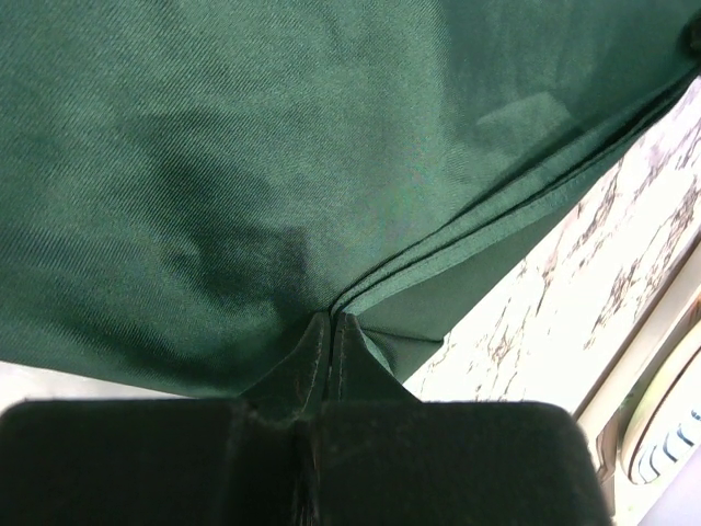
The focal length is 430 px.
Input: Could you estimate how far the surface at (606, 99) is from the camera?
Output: 17.8 centimetres
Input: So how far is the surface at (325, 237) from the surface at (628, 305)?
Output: 23.9 centimetres
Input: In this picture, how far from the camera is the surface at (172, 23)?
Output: 9.7 centimetres
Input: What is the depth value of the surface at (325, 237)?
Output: 14.0 centimetres
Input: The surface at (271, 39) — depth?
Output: 10.9 centimetres
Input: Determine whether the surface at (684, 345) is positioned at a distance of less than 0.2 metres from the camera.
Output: nope
